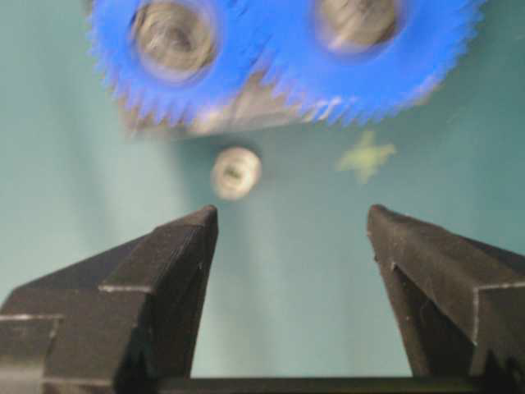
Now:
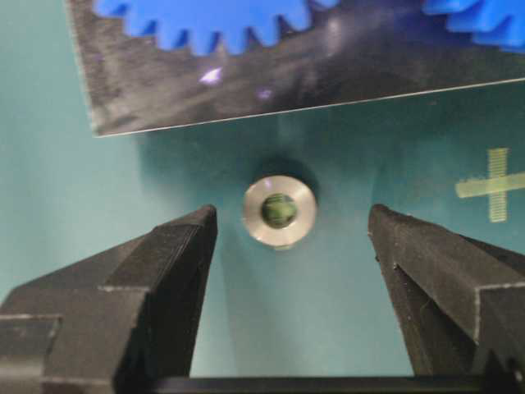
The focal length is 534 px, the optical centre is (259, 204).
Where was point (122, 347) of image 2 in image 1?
on the gripper
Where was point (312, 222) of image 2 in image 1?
[256, 177]
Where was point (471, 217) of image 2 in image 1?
[354, 173]
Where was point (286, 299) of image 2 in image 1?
[244, 223]
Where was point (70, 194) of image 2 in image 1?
[109, 162]
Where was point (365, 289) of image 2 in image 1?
[292, 217]
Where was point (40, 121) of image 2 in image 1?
[89, 119]
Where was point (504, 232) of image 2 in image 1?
[375, 181]
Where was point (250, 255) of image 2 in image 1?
[221, 197]
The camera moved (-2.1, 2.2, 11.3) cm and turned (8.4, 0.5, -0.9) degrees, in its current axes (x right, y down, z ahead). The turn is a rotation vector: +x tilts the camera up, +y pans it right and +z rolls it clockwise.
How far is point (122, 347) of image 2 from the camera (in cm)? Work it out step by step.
Match in image 1: it moves with the camera, so can't triangulate
Estimated depth ≈ 7.5 cm
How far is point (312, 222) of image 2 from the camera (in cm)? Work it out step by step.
Match in image 1: (256, 177)
Lens distortion: small
Without the rotation = (256, 177) rotated by (-8.4, -0.5, 0.9) degrees = (251, 255)
Parallax in x = 251 - 312 = -61 px
Pixels from centre = 251 - 259 = -8 px
Depth = (focal length · move right - pixels from centre · move ahead) / parallax = (534 · (-2.1) - (-8) · 11.3) / (-61) = (-1121.4 - (-90.4)) / (-61) = -1031 / (-61) = 16.9 cm
